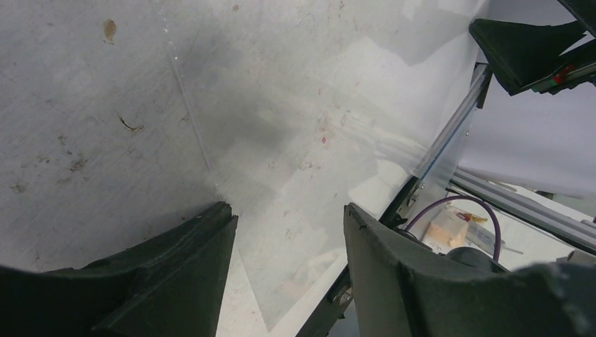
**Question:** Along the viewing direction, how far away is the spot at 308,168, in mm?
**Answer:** 195 mm, roughly.

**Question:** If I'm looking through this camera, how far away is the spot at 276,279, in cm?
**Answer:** 23.6 cm from the camera.

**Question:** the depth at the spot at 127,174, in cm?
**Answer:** Close to 10.5 cm.

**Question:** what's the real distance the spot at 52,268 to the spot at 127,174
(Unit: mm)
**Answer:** About 39 mm, straight-line.

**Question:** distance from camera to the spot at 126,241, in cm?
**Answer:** The depth is 11.8 cm.

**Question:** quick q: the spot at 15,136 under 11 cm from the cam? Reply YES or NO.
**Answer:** YES

